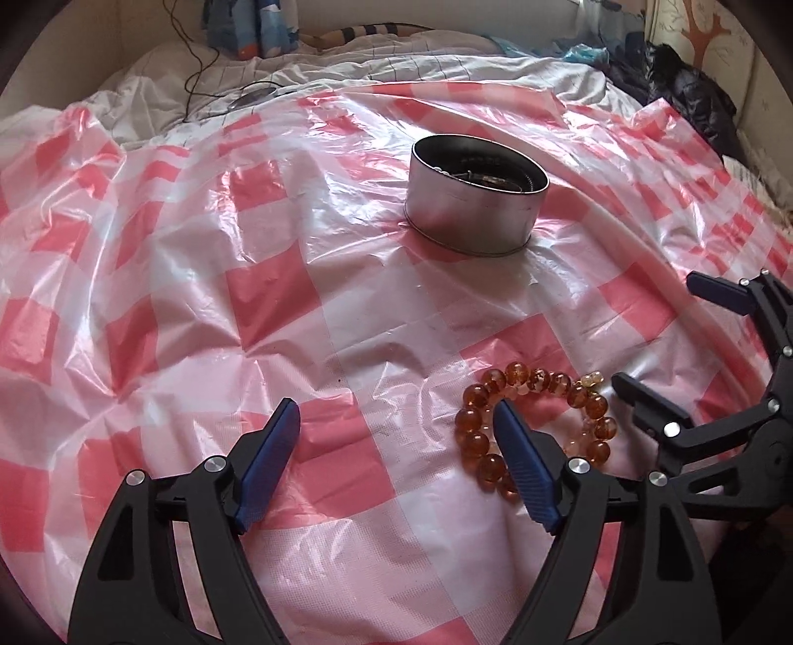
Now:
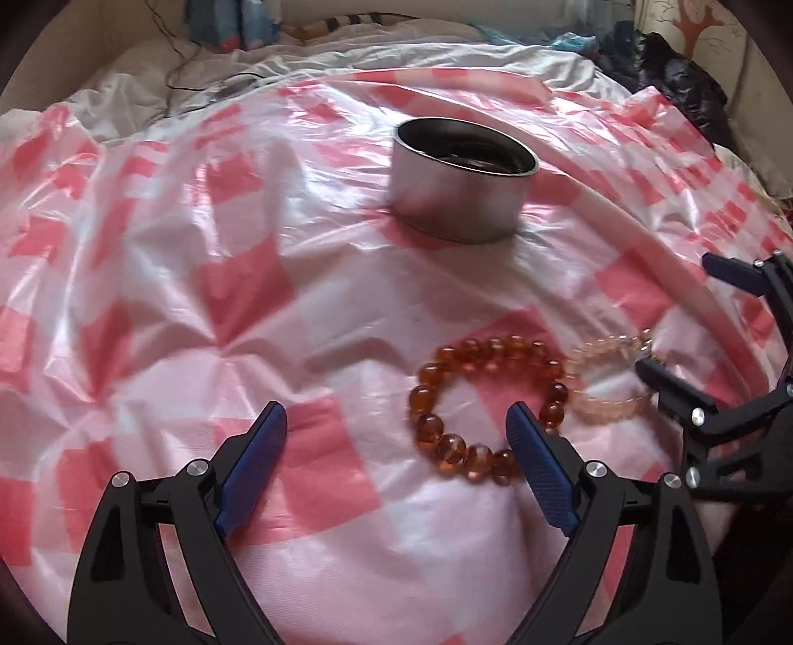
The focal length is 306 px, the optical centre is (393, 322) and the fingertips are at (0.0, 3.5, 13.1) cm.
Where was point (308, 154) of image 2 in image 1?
[329, 165]
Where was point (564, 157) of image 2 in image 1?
[574, 172]
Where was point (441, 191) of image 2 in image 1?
[457, 207]
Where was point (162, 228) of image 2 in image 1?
[188, 232]
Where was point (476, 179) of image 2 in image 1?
[490, 197]
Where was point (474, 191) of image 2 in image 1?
[488, 208]
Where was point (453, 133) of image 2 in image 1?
[468, 149]
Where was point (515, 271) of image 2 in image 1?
[524, 283]
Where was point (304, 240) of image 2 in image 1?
[327, 250]
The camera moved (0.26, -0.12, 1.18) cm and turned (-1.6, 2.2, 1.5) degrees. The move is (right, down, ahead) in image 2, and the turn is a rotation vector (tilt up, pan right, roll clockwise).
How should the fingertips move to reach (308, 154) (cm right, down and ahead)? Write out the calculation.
In image 1: (329, 165)
Lens distortion: too large to triangulate
Estimated depth ≈ 21.4 cm
Right of the camera ≈ -6.9 cm
Down from the camera ≈ -13.7 cm
Offset = (right, down, depth) − fingertips = (-6.9, -13.7, 21.4) − (0.0, 3.5, 13.1) = (-6.9, -17.2, 8.3) cm
Between the fingers? no
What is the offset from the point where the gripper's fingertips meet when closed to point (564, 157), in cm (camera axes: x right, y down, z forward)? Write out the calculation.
In image 1: (574, 172)
Lens distortion: too large to triangulate
Estimated depth ≈ 21.8 cm
Right of the camera ≈ 15.7 cm
Down from the camera ≈ -15.1 cm
Offset = (right, down, depth) − fingertips = (15.7, -15.1, 21.8) − (0.0, 3.5, 13.1) = (15.7, -18.6, 8.7) cm
Between the fingers? no
